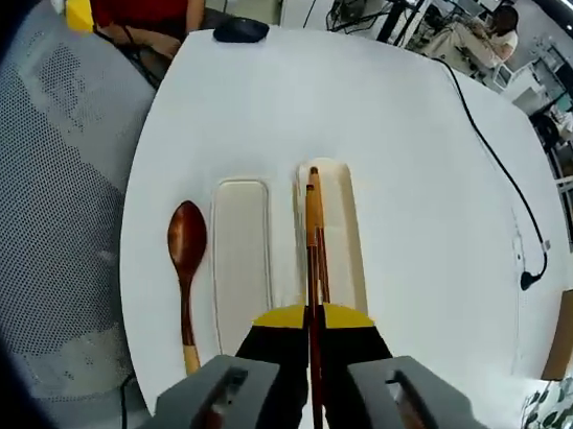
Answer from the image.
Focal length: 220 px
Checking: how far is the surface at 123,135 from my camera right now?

21.4 centimetres

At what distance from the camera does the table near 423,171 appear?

24.7 centimetres

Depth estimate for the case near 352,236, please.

20.2 centimetres

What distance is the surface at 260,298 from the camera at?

18.9 centimetres

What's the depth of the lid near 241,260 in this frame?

19.7 centimetres

